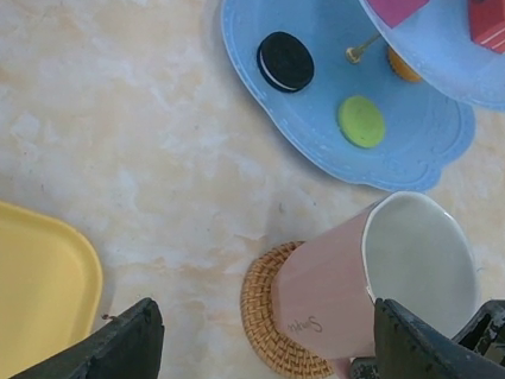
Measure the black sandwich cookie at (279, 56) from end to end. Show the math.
Actual span ≈ 4.6 cm
Endpoints: (263, 40), (307, 84)
Apparent span = √((307 - 263)² + (84 - 40)²) = 62 px
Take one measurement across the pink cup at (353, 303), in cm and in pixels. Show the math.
Actual span ≈ 11.5 cm
Endpoints: (293, 339), (465, 238)
Apparent span = √((465 - 293)² + (339 - 238)²) = 199 px
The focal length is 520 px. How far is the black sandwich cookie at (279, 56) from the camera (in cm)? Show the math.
Distance from the camera = focal length × actual span / apparent span = 520 × 4.6 / 62 = 38.6 cm
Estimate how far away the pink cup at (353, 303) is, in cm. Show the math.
Distance from the camera = focal length × actual span / apparent span = 520 × 11.5 / 199 = 30.1 cm
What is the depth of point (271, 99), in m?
0.382
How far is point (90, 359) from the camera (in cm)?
9.8
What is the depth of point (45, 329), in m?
0.274
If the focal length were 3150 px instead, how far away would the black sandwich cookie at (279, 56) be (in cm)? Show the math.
Distance from the camera = focal length × actual span / apparent span = 3150 × 4.6 / 62 = 233.7 cm
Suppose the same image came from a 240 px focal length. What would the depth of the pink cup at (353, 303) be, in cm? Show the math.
Distance from the camera = focal length × actual span / apparent span = 240 × 11.5 / 199 = 13.9 cm
